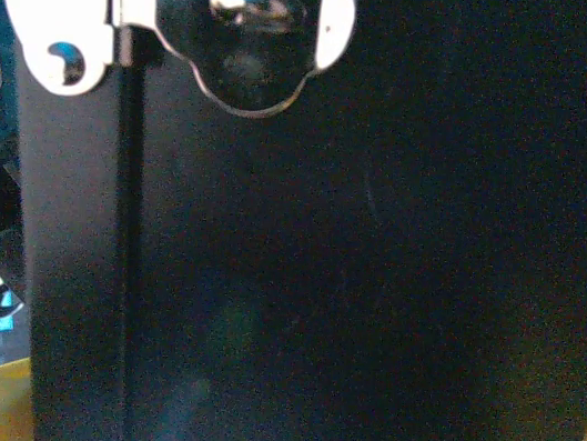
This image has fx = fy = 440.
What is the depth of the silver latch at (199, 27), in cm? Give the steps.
Physical span ≈ 4.1 cm
Opposite edges: (13, 27), (353, 27)
Apparent span = 353 − 13 = 340 px
Depth = focal length × physical span ÷ apparent span = 440 × 4.1 ÷ 340 = 5.3 cm
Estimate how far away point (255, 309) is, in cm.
6.0
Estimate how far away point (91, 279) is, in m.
0.061
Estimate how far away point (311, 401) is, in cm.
6.4
